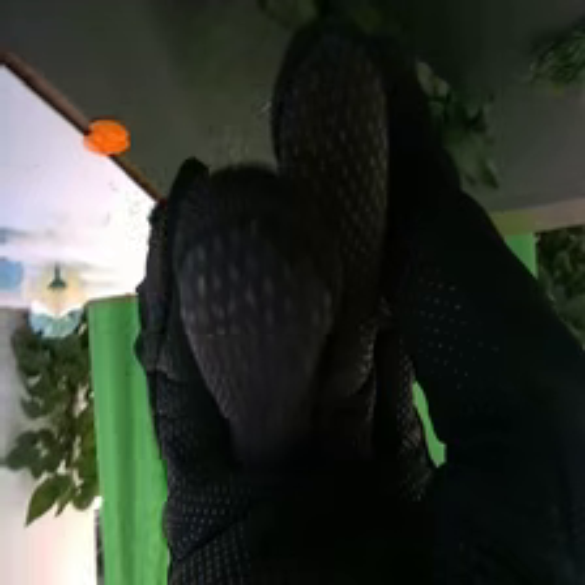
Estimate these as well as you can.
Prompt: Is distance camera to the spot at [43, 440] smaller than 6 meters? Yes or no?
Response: yes

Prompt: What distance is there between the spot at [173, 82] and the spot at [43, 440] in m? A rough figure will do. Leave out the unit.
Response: 3.3

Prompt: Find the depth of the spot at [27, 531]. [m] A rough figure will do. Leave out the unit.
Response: 2.5

